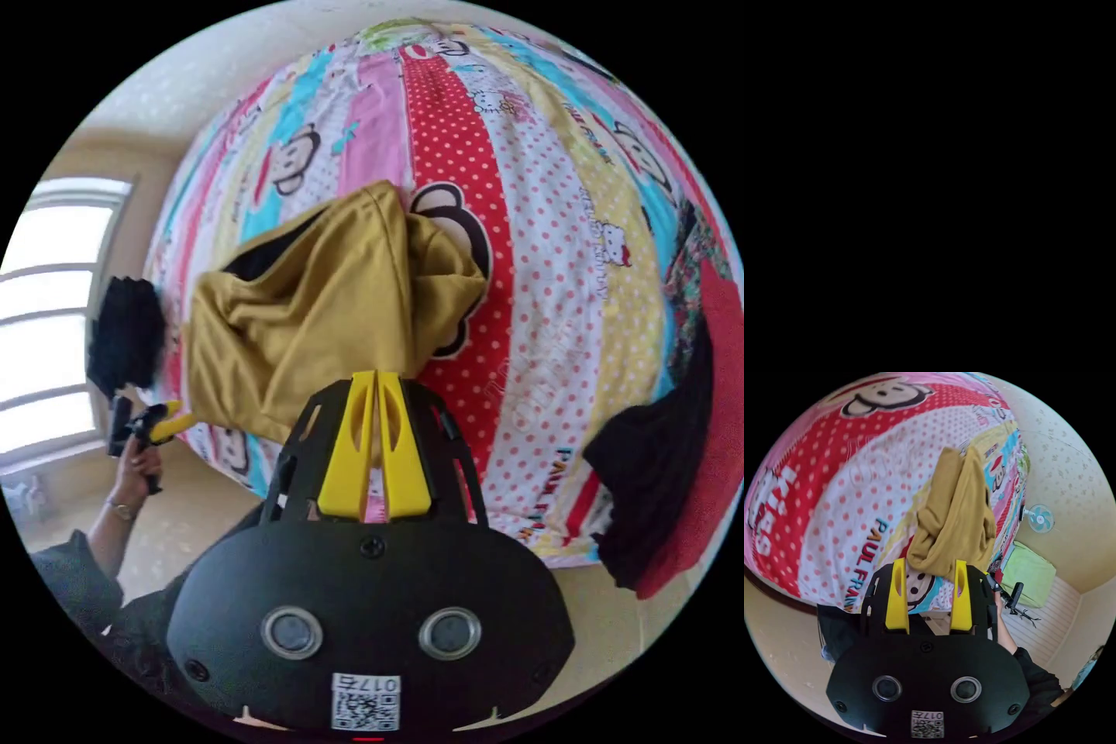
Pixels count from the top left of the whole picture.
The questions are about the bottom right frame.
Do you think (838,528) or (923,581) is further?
(923,581)

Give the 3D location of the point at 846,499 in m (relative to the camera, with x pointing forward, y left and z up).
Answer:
(0.081, 0.089, 0.064)

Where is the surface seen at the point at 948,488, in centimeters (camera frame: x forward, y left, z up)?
(15.3, -2.7, 11.8)

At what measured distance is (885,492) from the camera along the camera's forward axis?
0.357 feet

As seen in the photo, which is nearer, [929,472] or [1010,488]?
[929,472]

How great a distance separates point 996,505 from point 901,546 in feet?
1.462

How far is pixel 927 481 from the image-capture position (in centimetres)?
14.1

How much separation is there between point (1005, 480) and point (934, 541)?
534 mm

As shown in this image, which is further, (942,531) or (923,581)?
(923,581)

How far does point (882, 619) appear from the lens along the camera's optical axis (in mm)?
63

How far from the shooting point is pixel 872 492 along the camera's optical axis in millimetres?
98

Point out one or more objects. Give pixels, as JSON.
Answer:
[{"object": "bedspread", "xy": [833, 488]}]

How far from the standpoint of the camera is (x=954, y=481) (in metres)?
0.153

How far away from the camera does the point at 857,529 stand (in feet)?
0.345

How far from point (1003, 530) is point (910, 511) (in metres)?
0.664

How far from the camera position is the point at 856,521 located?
100 mm

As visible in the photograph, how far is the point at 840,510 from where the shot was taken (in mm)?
81

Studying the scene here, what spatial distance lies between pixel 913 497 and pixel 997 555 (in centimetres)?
78.0
